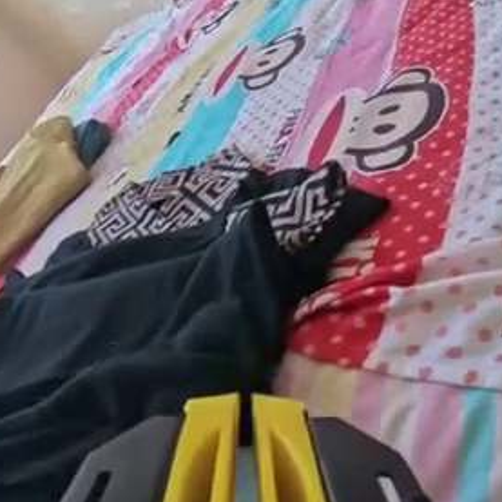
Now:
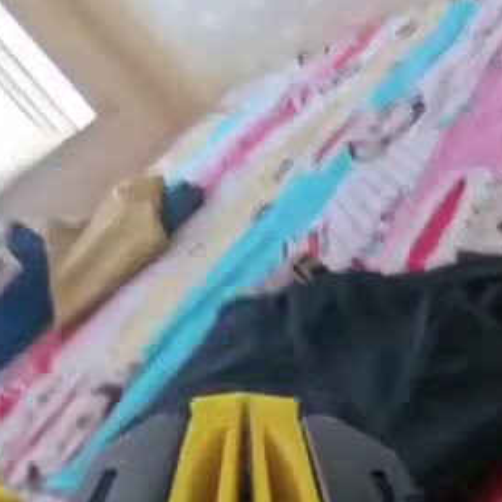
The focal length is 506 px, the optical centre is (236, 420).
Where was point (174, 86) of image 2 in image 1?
[51, 32]
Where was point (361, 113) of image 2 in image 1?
[248, 48]
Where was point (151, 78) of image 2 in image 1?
[26, 27]
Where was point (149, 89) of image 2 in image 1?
[25, 37]
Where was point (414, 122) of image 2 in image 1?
[296, 54]
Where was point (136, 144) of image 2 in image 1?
[15, 91]
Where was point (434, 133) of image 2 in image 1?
[315, 63]
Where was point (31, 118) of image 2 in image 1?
out of view
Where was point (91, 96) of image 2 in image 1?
out of view
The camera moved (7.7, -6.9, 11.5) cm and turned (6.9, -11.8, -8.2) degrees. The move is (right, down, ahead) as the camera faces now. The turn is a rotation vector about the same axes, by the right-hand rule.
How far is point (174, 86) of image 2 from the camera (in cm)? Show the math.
Same point in image 1: (51, 32)
Lens distortion: too large to triangulate
Estimated depth ~ 177.8 cm
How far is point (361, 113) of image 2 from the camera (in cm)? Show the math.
Same point in image 1: (248, 48)
Lens distortion: too large to triangulate
Estimated depth ~ 69.2 cm
